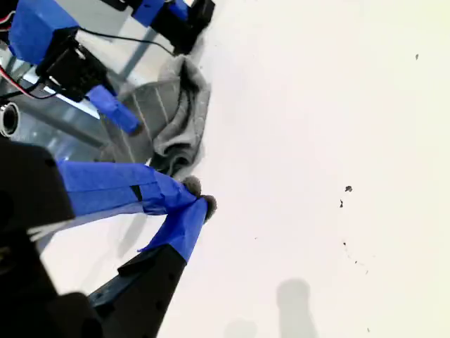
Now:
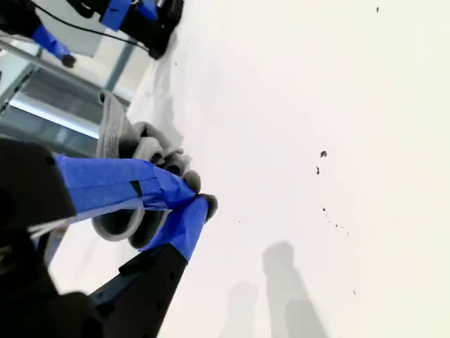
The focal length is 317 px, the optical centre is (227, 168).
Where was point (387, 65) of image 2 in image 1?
[422, 113]
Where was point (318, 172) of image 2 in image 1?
[341, 206]
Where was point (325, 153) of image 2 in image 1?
[350, 188]
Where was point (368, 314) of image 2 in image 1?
out of view
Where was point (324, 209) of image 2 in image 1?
[344, 243]
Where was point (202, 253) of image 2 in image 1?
[212, 263]
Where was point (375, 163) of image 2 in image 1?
[401, 208]
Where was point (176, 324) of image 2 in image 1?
[179, 329]
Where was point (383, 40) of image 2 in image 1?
[421, 87]
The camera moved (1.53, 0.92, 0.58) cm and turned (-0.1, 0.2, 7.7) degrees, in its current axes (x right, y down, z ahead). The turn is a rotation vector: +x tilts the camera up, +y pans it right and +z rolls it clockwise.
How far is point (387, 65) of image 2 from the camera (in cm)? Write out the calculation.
Same point in image 1: (422, 113)
Lens distortion: small
With the camera's turn undone = (422, 113) rotated by (0.1, -0.2, -7.7) degrees = (411, 87)
Parallax in x = 411 - 387 = 24 px
Pixels from centre = 411 - 227 = 184 px
Depth = (focal length · move right - pixels from centre · move ahead) / parallax = (317 · 1.53 - 184 · 0.58) / 24 = (485.01 - 106.72) / 24 = 378.29 / 24 = 15.8 cm
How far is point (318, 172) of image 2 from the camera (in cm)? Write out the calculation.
Same point in image 1: (341, 206)
Lens distortion: small
With the camera's turn undone = (341, 206) rotated by (0.1, -0.2, -7.7) degrees = (344, 190)
Parallax in x = 344 - 318 = 26 px
Pixels from centre = 344 - 227 = 117 px
Depth = (focal length · move right - pixels from centre · move ahead) / parallax = (317 · 1.53 - 117 · 0.58) / 26 = (485.01 - 67.86) / 26 = 417.15 / 26 = 16.0 cm
